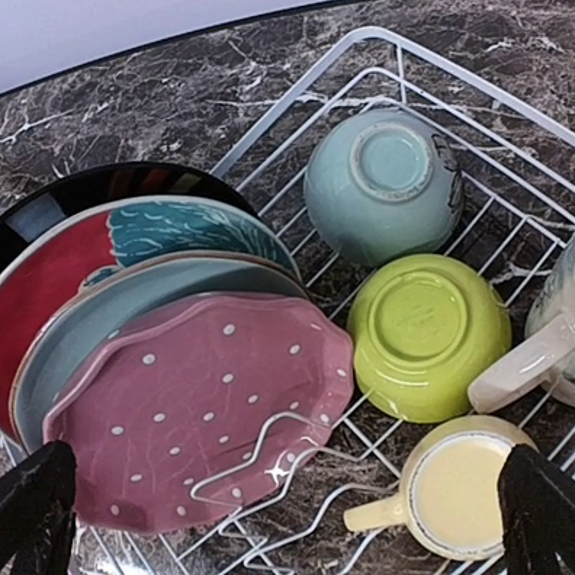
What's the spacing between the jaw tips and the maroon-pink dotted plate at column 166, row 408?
Around 6.7 inches to the maroon-pink dotted plate.

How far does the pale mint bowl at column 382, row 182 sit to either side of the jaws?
Close to 2.3 inches right.

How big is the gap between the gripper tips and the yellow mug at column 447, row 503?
Around 5.1 inches, I'd say.

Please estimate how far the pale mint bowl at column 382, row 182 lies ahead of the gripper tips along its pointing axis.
Estimated 8.9 inches.

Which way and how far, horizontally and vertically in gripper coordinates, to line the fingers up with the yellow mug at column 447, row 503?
It's 2.7 inches right and 3.9 inches down.

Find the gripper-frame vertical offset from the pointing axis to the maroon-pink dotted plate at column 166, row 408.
Move 4.1 inches down.

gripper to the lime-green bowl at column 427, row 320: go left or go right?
Right, I think.

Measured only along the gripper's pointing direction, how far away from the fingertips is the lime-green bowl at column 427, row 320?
6.6 inches from the fingertips.

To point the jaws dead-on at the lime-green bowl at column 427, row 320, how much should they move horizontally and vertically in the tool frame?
It's 3.2 inches right and 3.2 inches down.

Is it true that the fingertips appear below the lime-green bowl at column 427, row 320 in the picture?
Yes.

